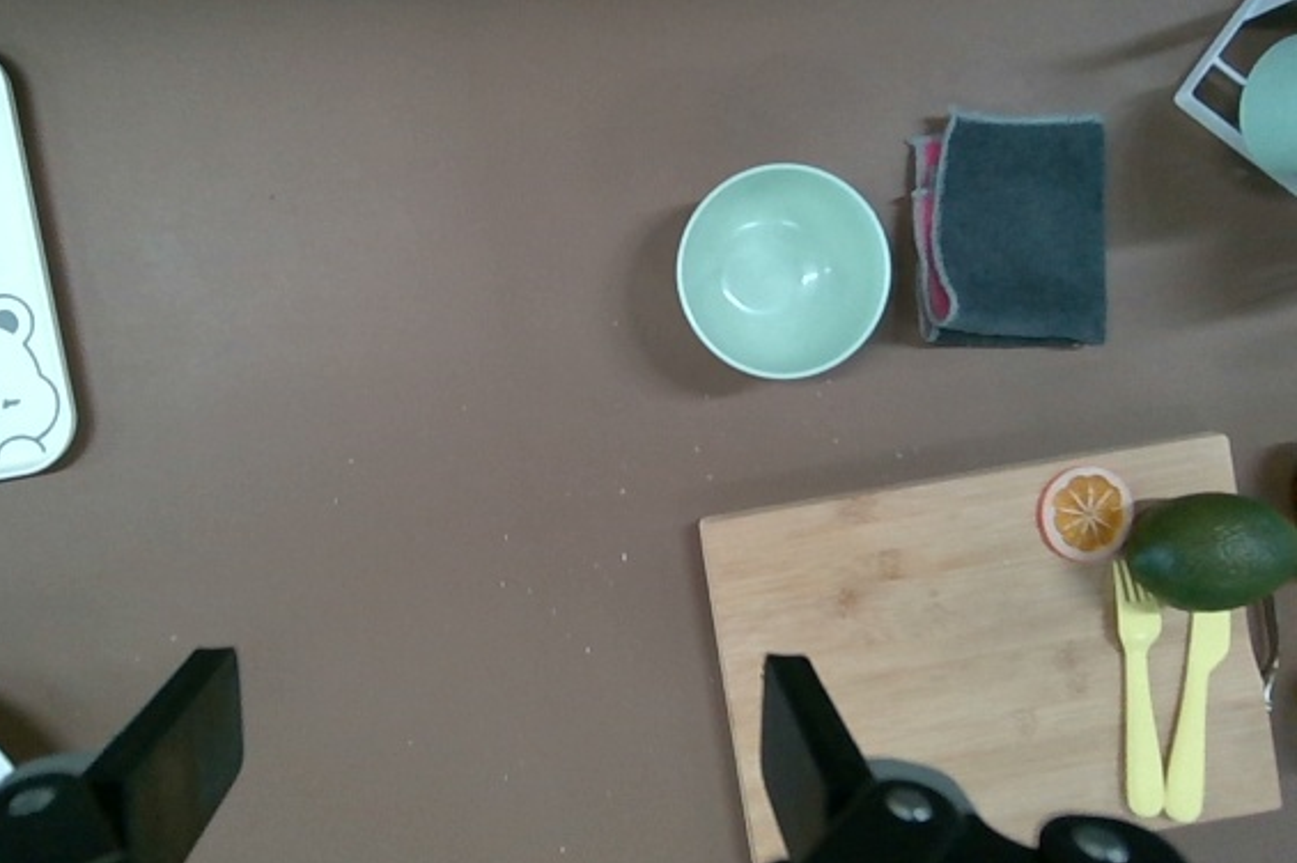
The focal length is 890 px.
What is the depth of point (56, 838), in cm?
9.9
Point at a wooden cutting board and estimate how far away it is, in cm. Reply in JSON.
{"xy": [962, 648], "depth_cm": 53.9}
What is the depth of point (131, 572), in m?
0.550
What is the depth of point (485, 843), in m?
0.555
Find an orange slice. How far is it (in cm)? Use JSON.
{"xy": [1084, 508], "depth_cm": 53.3}
